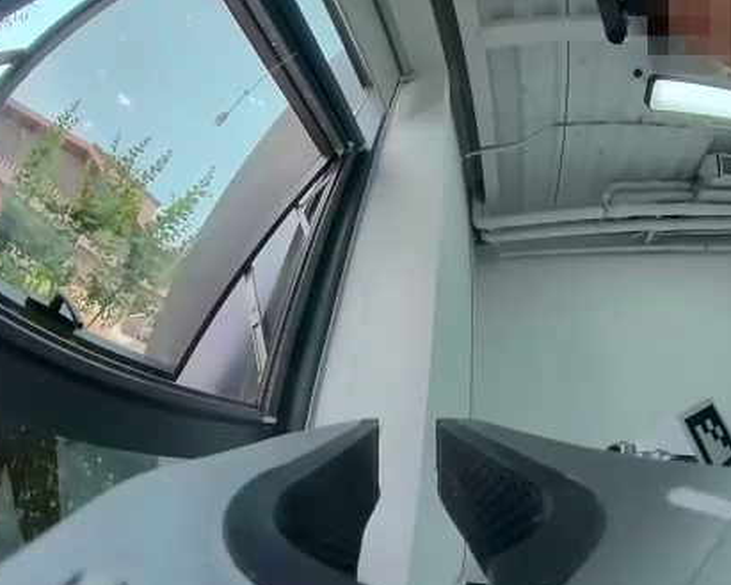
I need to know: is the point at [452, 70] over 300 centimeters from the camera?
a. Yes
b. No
b

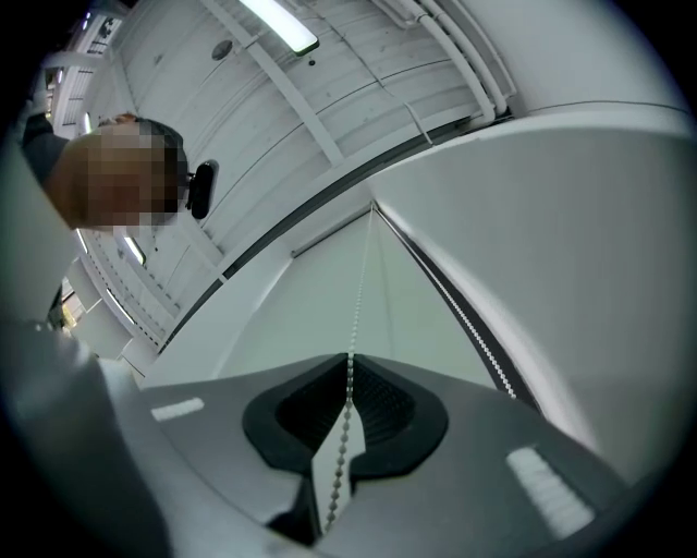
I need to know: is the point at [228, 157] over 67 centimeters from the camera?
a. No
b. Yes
b

